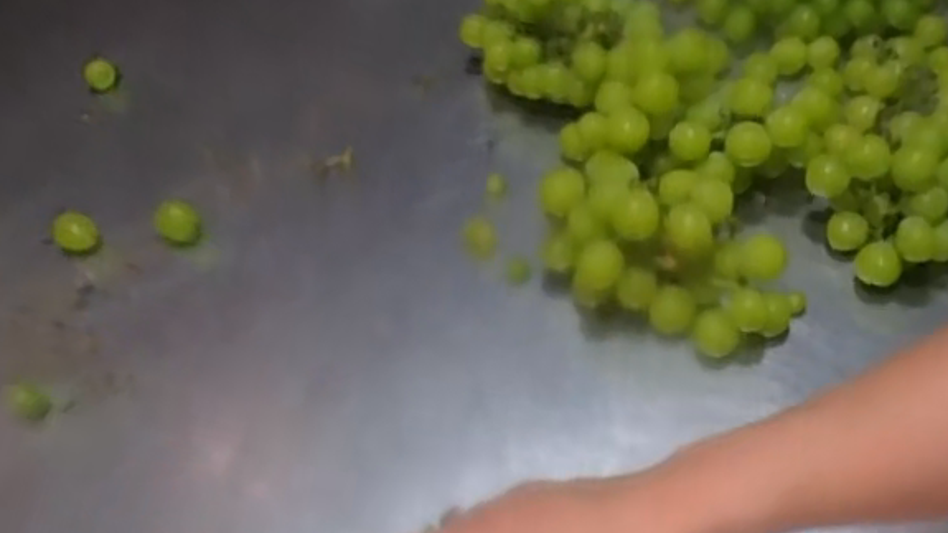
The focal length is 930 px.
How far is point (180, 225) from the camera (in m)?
0.615
